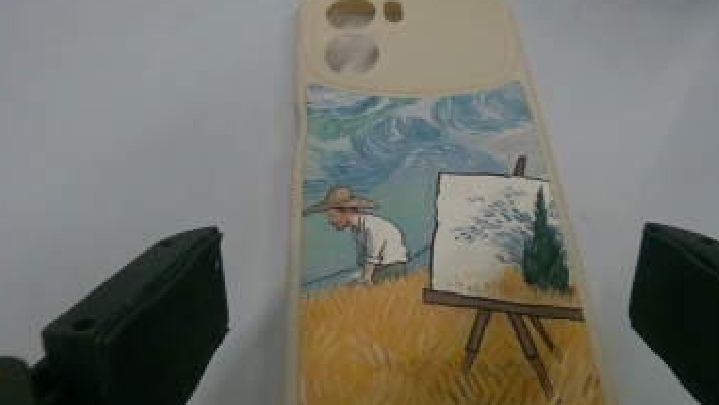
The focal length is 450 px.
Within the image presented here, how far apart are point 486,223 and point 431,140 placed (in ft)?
0.108

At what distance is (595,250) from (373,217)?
0.070 m

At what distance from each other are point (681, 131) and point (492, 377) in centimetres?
12.0

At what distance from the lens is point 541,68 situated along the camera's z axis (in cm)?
17.3

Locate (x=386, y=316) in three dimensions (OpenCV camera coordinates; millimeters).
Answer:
(7, 29, 113)

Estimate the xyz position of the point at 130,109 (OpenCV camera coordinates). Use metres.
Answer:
(-0.080, -0.033, 0.160)

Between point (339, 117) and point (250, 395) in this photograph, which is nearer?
point (250, 395)

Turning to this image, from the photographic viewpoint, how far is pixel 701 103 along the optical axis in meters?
0.162

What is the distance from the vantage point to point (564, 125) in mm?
159

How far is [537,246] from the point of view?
4.75 inches

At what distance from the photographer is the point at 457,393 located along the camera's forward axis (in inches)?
4.07

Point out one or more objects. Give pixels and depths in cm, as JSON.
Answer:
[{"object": "phone case", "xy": [439, 279], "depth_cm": 11.7}]

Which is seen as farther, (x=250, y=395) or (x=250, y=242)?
(x=250, y=242)

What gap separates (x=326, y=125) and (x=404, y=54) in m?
0.041

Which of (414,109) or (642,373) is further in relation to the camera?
(414,109)

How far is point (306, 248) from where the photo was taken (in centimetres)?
12.4

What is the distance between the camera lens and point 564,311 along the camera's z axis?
0.367ft

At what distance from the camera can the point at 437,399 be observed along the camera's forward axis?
0.338ft
